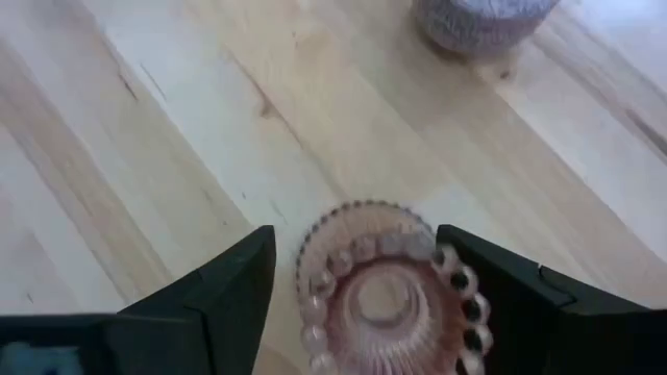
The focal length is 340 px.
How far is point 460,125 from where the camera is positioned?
0.536ft

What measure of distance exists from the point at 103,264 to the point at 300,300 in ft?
0.33

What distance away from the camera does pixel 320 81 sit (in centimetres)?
17.2

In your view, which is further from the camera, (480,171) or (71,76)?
(71,76)

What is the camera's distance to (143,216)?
16.8 centimetres

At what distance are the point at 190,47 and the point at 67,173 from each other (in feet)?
0.30

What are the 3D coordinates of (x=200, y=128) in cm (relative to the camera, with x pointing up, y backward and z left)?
(3.0, -17.3, 6.8)

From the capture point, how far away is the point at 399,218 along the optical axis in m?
0.16

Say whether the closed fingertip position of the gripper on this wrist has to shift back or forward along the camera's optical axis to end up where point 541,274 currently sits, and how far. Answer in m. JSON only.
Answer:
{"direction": "back", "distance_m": 0.038}

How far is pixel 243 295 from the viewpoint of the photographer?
2.96 inches

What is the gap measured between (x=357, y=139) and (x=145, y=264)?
0.12 metres

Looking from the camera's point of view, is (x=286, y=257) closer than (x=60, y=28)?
Yes

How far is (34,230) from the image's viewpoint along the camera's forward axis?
0.17 metres

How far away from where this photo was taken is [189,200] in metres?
0.17

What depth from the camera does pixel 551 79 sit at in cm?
16.3

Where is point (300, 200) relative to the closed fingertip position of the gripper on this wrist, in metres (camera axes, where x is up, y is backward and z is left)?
(0.012, -0.055, 0.026)

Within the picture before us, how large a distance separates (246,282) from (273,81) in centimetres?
12.4

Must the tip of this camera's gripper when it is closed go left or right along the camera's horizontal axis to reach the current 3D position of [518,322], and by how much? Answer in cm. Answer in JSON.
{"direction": "right", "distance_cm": 2.7}

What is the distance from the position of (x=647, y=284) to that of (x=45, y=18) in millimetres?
333

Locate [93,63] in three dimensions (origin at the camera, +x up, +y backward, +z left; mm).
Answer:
(68, -183, 131)

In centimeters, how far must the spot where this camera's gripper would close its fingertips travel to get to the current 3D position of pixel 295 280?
6.2

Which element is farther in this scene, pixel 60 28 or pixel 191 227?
pixel 60 28

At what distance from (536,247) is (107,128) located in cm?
22.0

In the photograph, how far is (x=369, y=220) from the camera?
0.526 ft

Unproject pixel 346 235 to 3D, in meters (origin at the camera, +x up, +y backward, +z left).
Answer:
(-0.023, -0.160, -0.007)
